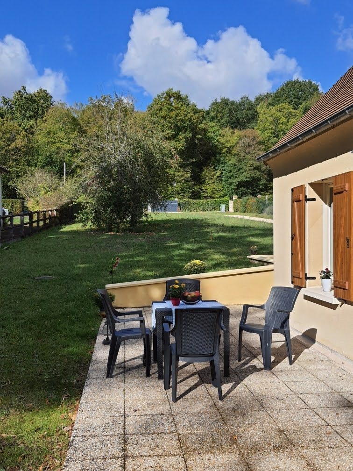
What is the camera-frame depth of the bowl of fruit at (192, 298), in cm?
539.1
